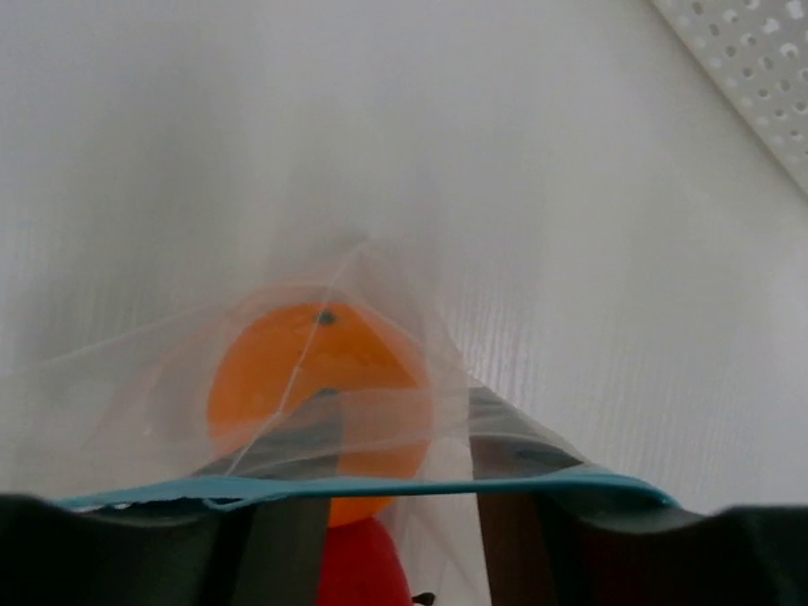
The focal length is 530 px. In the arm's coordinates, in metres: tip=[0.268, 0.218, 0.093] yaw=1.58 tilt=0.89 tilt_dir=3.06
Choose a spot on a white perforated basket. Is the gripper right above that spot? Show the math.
White perforated basket: at (773, 54)
Going straight down, the gripper lands at: (384, 376)
Gap right in the image ≈ 0.138 m
Gap up in the image ≈ 0.123 m
Image right, in the arm's axes = (cos(yaw), sin(yaw)) = (cos(1.58), sin(1.58)) = (-0.009, 1.000)
Image up, in the arm's axes = (-sin(yaw), cos(yaw)) = (-1.000, -0.009)
Move = gap right × image right + gap up × image up = 0.138 × (-0.009, 1.000) + 0.123 × (-1.000, -0.009) = (-0.124, 0.137) m
Target = tip + move = (0.268, 0.218) + (-0.124, 0.137) = (0.144, 0.355) m
Distance to move = √((-0.124)² + 0.137²) = 0.185 m
Lined up (within 0.02 m)? 0.185 ≥ 0.02, so no
